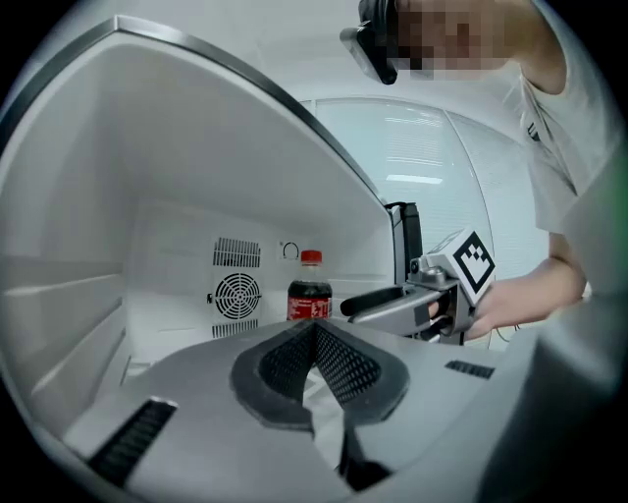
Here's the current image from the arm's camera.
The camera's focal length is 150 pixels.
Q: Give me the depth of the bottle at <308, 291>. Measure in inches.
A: 7.3
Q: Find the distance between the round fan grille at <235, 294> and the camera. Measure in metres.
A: 0.227
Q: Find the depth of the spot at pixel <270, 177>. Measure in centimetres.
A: 14.4
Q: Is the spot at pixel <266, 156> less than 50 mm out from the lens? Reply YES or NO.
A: NO.
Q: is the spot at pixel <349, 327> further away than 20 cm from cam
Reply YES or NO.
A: NO.
